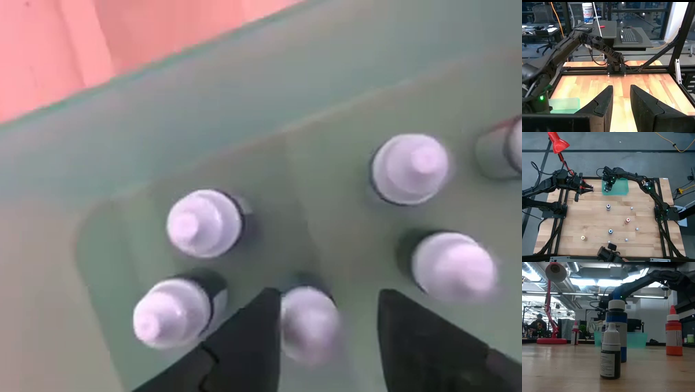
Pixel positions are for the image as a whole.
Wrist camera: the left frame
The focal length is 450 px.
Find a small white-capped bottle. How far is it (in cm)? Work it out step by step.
Location: (308, 324)
Edge pixels: (310, 287), (310, 365)
Size in the image = 365 - 287 = 78 px
Actual size ≈ 1.9 cm
Depth = focal length × actual size / size in the image = 450 × 1.9 / 78 = 11.0 cm
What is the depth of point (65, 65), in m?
0.15
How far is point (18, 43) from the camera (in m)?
0.15
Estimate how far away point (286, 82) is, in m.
0.14
